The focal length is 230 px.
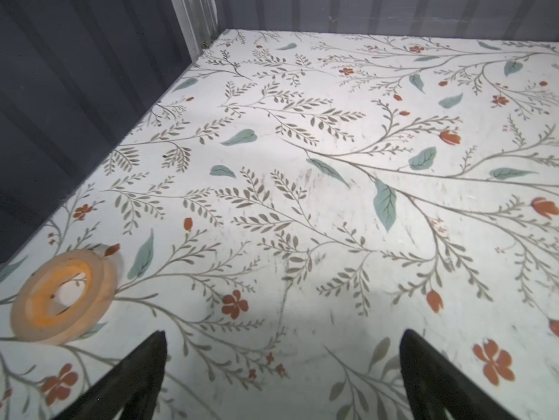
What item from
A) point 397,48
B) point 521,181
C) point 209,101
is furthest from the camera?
point 397,48

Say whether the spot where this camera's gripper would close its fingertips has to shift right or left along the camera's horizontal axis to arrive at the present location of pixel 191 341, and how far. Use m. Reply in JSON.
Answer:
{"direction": "left", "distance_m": 0.047}

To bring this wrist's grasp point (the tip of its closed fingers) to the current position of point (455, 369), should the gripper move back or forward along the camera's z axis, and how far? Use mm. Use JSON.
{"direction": "back", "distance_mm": 23}

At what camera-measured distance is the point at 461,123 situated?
0.651 feet

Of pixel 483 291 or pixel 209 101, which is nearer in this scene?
pixel 483 291

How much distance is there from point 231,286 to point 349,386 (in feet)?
0.249

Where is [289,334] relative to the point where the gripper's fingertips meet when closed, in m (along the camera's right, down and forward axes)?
(0.005, 0.009, 0.028)

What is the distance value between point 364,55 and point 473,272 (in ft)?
0.810

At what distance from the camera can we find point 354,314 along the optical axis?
125 mm

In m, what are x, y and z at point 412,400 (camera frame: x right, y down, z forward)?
(0.048, 0.064, 0.084)

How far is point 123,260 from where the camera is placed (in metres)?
0.155

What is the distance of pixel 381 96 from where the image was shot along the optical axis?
0.750 ft

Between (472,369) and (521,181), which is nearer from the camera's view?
(472,369)

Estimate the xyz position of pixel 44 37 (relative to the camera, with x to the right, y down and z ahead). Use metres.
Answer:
(-0.215, -0.147, 0.218)

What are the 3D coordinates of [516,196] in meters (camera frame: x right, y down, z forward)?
(0.158, -0.009, 0.155)

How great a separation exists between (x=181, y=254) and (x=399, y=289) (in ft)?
0.435

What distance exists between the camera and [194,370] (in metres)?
0.117

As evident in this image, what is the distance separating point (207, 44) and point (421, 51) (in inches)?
12.91

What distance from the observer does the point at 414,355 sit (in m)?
0.082

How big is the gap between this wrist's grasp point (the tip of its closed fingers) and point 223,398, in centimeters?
4.4

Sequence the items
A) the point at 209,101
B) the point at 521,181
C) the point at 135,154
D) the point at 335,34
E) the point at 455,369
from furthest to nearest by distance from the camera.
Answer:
1. the point at 335,34
2. the point at 209,101
3. the point at 135,154
4. the point at 521,181
5. the point at 455,369

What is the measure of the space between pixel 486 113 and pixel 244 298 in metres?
0.245

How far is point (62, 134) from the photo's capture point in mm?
242

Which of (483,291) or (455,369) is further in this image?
(483,291)

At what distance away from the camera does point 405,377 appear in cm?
8.9

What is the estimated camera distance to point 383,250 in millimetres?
143
